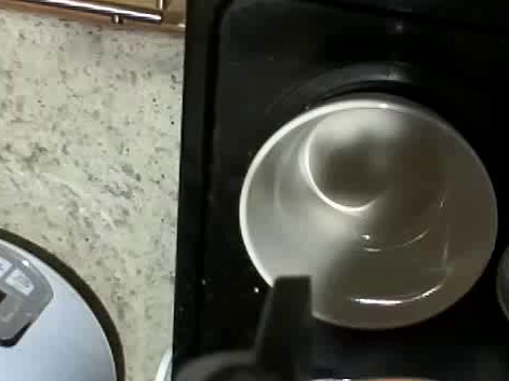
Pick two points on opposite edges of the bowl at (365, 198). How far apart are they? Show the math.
Real span ≈ 15.6 cm
Edges: (269, 139), (473, 285)
Span in pixels = √((473 − 269)² + (285 − 139)²) = 251 px
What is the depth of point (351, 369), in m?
0.52
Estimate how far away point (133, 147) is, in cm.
59.4
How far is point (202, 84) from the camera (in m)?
0.52
